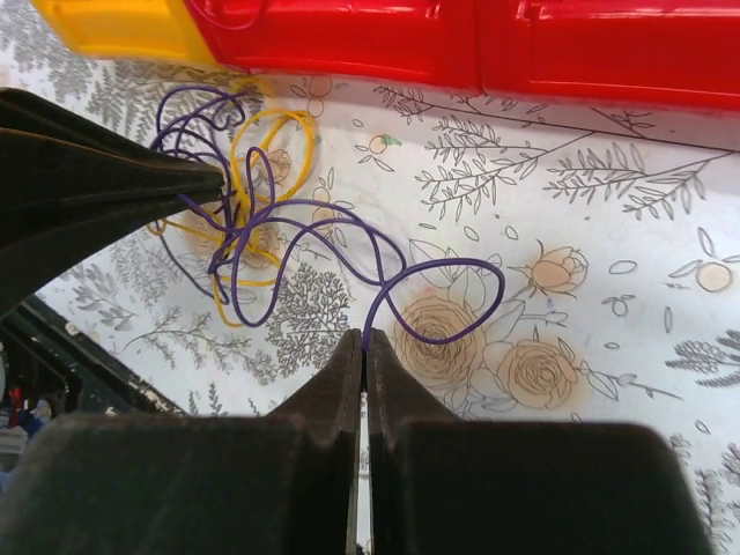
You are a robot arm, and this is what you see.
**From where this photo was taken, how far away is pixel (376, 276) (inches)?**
7.9

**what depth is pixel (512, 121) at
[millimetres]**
169

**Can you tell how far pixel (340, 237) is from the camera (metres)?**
0.209

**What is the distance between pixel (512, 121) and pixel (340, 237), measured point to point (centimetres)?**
8.7

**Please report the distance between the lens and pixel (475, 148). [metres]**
0.176

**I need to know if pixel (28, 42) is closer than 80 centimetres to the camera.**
yes

